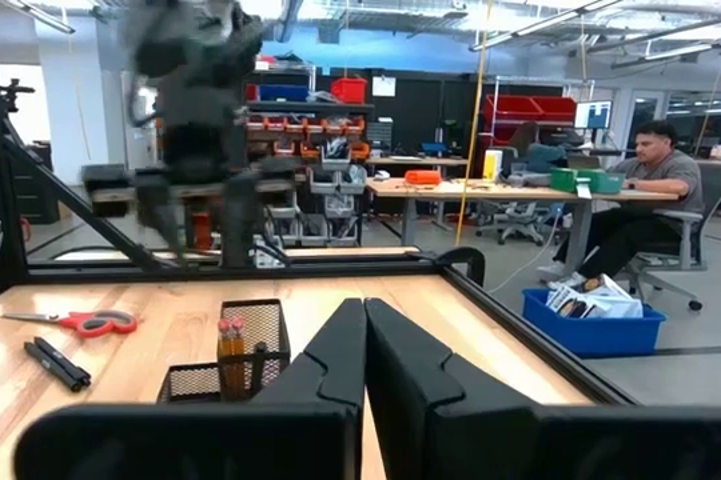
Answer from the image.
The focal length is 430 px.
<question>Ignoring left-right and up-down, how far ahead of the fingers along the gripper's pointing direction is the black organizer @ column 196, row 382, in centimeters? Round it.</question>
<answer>24 centimeters</answer>
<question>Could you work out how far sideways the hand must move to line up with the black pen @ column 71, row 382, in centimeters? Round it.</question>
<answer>left: 25 centimeters</answer>
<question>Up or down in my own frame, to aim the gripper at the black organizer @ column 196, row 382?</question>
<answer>down</answer>
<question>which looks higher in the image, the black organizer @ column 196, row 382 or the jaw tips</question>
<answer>the jaw tips</answer>
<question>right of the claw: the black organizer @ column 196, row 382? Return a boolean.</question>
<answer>false</answer>
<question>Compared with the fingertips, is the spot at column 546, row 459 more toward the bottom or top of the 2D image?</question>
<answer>bottom</answer>
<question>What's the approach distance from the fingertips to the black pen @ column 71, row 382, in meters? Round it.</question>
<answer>0.25 meters</answer>
